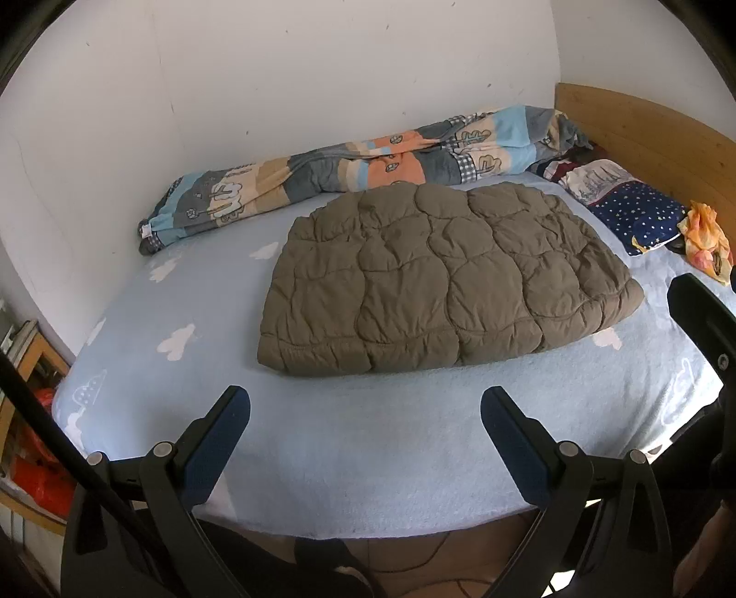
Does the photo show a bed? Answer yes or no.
Yes
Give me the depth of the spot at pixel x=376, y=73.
37 inches
